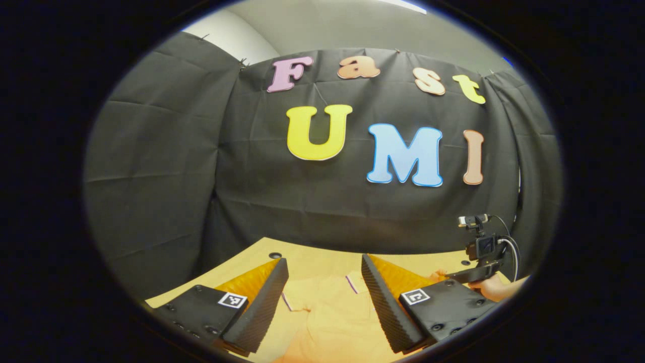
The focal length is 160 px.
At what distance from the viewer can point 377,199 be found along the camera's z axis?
73.8 centimetres

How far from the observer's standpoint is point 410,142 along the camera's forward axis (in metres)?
0.692

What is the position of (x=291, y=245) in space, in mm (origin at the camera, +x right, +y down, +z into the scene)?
(-162, 353, 771)

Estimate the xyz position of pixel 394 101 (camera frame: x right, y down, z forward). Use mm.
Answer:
(393, -518, 707)

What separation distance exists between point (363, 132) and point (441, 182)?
494 mm

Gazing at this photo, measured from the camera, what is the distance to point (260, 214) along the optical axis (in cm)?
87.3

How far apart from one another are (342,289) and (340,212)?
1.391 feet

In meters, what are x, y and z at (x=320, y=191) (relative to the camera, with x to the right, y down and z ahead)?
(-0.011, 0.035, 0.802)

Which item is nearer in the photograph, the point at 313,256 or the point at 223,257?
the point at 313,256

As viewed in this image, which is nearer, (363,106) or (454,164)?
(454,164)

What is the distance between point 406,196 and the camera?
69.5 cm

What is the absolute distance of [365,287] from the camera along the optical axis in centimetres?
44.3

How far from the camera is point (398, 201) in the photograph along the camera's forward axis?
2.324ft

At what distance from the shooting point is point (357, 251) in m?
0.757

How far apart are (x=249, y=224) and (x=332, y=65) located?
1.317 metres

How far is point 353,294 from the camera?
16.10 inches

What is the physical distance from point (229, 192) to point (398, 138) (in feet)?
3.466

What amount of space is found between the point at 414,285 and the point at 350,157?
738 mm

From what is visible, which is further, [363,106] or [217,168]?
[217,168]

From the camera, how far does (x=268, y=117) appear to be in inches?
34.89

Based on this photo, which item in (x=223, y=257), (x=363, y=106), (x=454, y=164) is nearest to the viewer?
(x=454, y=164)

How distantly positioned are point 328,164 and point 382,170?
27.1 centimetres

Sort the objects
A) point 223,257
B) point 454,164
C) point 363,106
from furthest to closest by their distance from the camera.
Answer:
1. point 223,257
2. point 363,106
3. point 454,164
